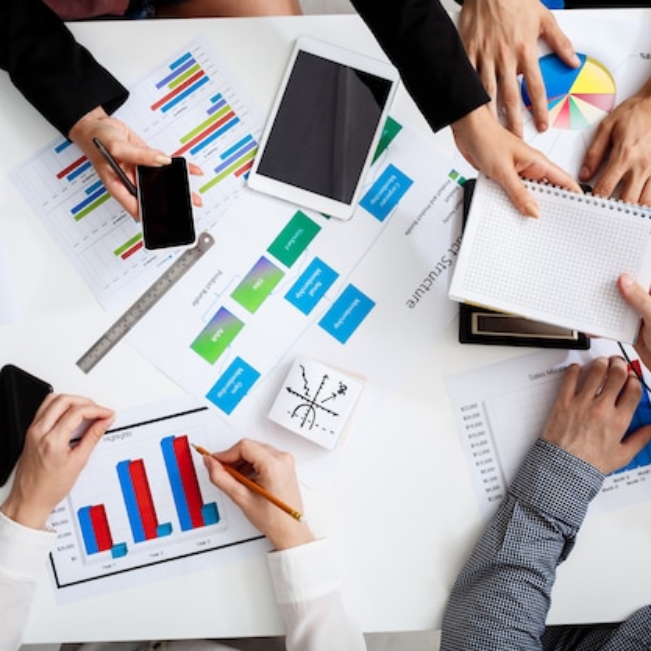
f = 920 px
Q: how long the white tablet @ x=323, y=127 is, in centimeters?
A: I make the white tablet @ x=323, y=127 about 19.9 centimeters.
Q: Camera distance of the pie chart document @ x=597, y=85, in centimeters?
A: I'd estimate 113.9 centimeters.
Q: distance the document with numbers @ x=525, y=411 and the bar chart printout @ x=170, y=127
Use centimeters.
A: It comes to 55.9 centimeters.
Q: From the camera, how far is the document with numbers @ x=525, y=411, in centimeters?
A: Maybe 110.6 centimeters.
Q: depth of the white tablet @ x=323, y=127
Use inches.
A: I'd say 44.8 inches.
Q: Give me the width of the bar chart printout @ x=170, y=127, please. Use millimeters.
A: About 215 millimeters across.
